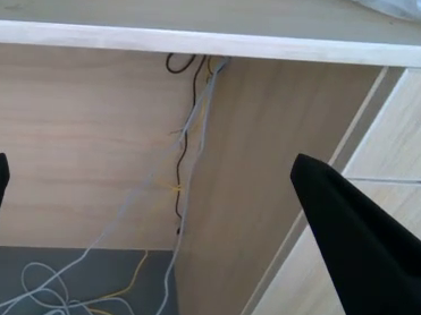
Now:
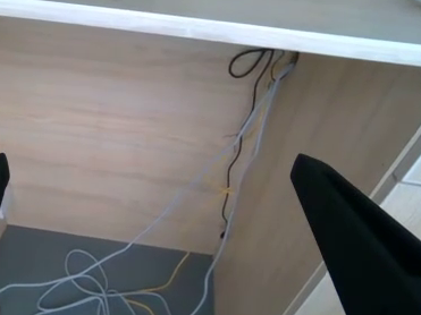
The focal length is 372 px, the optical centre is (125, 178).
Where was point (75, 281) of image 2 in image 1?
[34, 296]
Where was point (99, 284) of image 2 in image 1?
[59, 297]
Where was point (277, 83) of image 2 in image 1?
[215, 76]
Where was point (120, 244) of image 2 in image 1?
[78, 251]
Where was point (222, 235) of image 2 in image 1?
[178, 230]
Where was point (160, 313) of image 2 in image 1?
out of view
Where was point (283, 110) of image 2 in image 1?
[223, 104]
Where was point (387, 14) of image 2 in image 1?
[310, 8]
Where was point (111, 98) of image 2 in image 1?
[49, 104]
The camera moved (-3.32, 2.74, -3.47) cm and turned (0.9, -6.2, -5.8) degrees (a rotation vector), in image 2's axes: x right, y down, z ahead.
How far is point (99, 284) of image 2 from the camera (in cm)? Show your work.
Same point in image 1: (59, 297)
Lens distortion: small
Without the rotation = (59, 297) rotated by (-0.9, 6.2, 5.8) degrees = (88, 296)
Disparity in y = 296 - 284 = 12 px
Pixels from centre = 296 - 178 = 118 px
Depth = (focal length · move down - pixels from centre · move ahead) / disparity = (372 · 2.74 - 118 · (-3.47)) / 12 = (1019.28 - (-409.46)) / 12 = 1428.74 / 12 = 119.1 cm
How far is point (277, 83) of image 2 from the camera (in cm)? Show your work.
Same point in image 1: (215, 76)
Lens distortion: small
Without the rotation = (215, 76) rotated by (-0.9, 6.2, 5.8) degrees = (268, 91)
Disparity in x = 268 - 277 = -9 px, too small to triangulate
Estimated depth ≈ 84.1 cm
